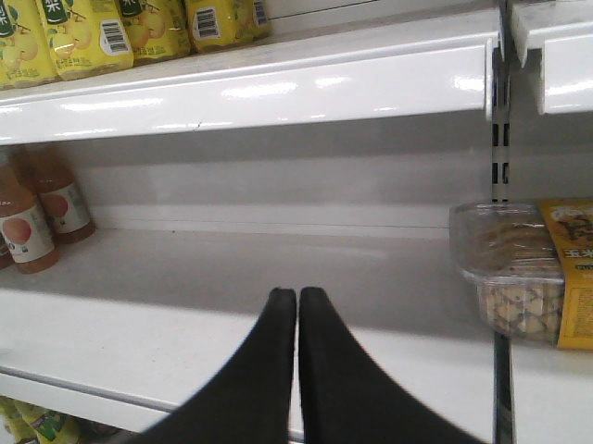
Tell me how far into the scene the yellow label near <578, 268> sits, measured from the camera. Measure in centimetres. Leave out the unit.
37.8
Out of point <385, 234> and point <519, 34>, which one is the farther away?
point <385, 234>
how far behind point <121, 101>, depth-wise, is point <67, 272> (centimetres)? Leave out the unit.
47.0
